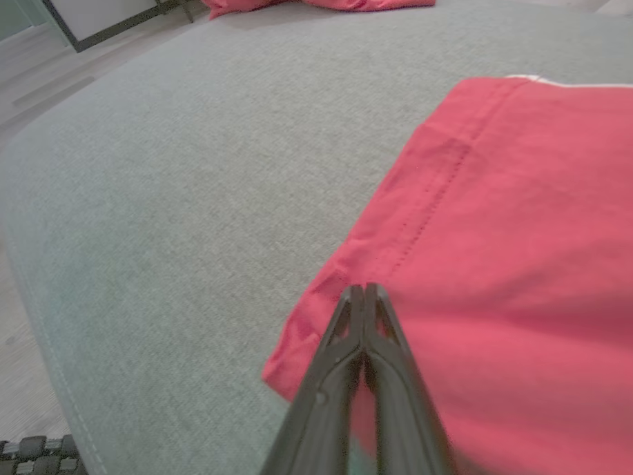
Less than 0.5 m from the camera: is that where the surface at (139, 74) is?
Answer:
yep
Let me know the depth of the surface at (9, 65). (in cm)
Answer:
196.8 cm
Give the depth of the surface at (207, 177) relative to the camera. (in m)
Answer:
0.219 m
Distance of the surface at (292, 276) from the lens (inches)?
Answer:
6.1 in
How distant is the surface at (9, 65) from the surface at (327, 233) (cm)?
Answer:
257.6 cm
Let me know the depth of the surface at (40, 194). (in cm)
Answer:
29.0 cm
